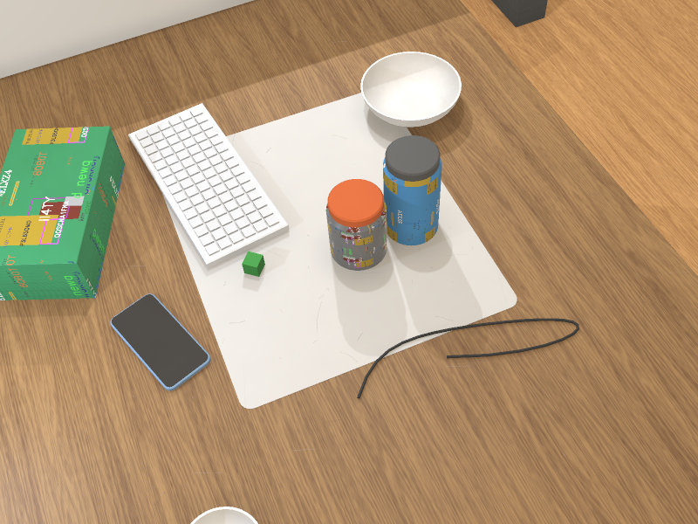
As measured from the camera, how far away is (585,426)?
0.989 meters

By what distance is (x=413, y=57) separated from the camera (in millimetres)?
1338

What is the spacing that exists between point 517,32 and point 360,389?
1799 millimetres

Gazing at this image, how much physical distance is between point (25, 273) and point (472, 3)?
6.336ft

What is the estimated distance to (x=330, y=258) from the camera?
1.155 metres

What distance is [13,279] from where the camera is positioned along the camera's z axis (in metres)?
1.099

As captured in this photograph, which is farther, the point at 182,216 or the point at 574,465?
the point at 182,216

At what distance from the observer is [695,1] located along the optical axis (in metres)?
2.569

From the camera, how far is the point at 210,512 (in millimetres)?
927

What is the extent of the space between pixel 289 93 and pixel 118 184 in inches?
12.63

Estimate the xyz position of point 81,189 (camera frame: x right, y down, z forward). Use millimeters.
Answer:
(-373, -100, 1142)

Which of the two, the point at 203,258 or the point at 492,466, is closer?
the point at 492,466

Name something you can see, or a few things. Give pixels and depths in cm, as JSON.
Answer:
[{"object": "block", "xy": [253, 264], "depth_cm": 112.7}, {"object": "jar", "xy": [357, 224], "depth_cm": 105.5}]

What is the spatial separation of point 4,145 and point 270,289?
53.5 centimetres

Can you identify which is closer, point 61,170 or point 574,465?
point 574,465

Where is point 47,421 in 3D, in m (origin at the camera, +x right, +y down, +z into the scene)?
(-0.379, 0.200, 1.028)

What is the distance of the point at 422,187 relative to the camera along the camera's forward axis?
1.055m

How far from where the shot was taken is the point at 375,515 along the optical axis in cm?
93.8
